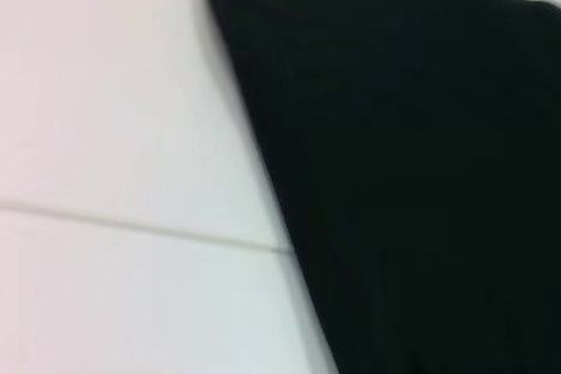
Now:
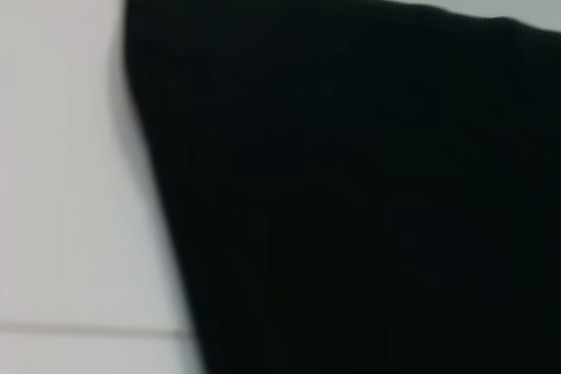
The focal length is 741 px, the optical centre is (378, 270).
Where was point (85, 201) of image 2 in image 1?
[188, 124]
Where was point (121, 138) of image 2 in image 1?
[213, 71]
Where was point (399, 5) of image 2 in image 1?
out of view
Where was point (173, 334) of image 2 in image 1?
[274, 250]
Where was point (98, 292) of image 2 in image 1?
[206, 206]
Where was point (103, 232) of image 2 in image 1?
[205, 153]
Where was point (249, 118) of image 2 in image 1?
[325, 67]
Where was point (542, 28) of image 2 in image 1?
out of view
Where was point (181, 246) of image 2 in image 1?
[275, 174]
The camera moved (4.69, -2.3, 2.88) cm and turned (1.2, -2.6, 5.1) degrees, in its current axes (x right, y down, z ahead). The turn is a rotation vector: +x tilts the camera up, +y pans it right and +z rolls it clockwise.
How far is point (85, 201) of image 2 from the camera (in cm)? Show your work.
Same point in image 1: (188, 124)
Lens distortion: small
With the camera's turn undone = (188, 124) rotated by (-1.2, 2.6, -5.1) degrees = (213, 157)
Disparity in x = 213 - 85 = 128 px
Pixels from centre = 213 - 378 = -165 px
Depth = (focal length * move right - pixels from centre * move ahead) / disparity = (741 * 4.69 - (-165) * 2.88) / 128 = (3475.29 - (-475.2)) / 128 = 3950.49 / 128 = 30.9 cm
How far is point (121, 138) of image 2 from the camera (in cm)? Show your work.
Same point in image 1: (213, 71)
Lens distortion: small
With the camera's turn undone = (213, 71) rotated by (-1.2, 2.6, -5.1) degrees = (233, 103)
Disparity in x = 233 - 121 = 112 px
Pixels from centre = 233 - 378 = -145 px
Depth = (focal length * move right - pixels from centre * move ahead) / disparity = (741 * 4.69 - (-145) * 2.88) / 112 = (3475.29 - (-417.6)) / 112 = 3892.89 / 112 = 34.8 cm
